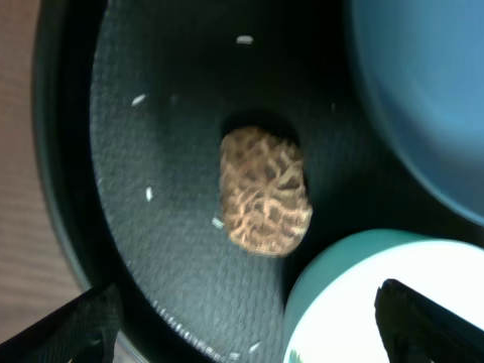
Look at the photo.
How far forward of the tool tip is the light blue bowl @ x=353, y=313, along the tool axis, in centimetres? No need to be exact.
Along the gripper's pointing direction, the light blue bowl @ x=353, y=313 lies ahead of the fingertips by 6 cm.

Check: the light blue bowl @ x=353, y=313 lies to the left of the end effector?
no

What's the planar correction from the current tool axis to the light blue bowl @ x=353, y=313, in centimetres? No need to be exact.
The in-plane displacement from the gripper axis to the light blue bowl @ x=353, y=313 amounts to 6 cm to the right and 8 cm down.

